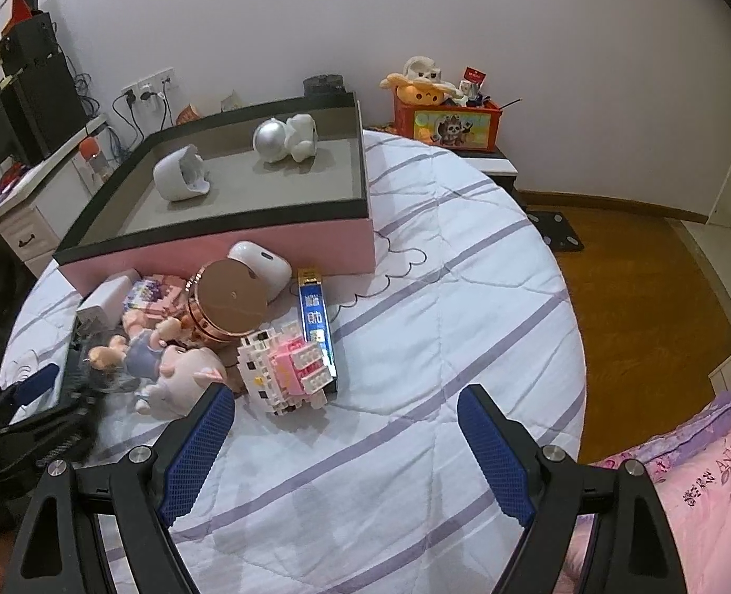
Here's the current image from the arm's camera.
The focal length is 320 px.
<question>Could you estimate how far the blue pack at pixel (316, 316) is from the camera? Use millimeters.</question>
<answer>~182 millimeters</answer>
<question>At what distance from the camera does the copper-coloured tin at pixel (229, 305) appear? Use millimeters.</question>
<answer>~161 millimeters</answer>
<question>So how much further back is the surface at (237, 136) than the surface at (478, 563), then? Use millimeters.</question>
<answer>~238 millimeters</answer>
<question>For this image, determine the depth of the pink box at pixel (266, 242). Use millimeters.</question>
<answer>~196 millimeters</answer>
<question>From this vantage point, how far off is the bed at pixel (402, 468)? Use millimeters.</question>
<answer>~141 millimeters</answer>
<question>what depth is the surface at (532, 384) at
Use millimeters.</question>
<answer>~164 millimeters</answer>
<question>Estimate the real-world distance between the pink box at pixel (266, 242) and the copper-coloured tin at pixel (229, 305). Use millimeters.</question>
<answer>~53 millimeters</answer>
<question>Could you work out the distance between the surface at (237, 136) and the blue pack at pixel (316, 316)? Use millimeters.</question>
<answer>~295 millimeters</answer>
